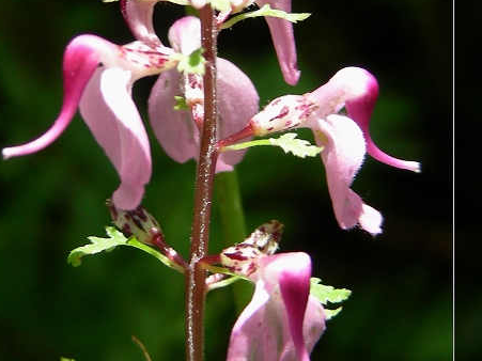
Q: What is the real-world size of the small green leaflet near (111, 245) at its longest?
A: Approx. 1.2 cm.
